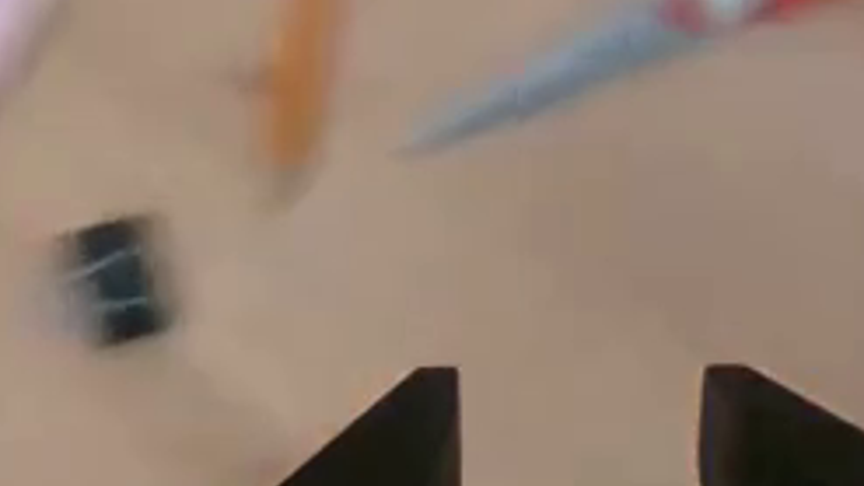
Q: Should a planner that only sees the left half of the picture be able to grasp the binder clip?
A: Yes
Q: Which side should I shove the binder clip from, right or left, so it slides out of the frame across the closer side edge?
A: Right
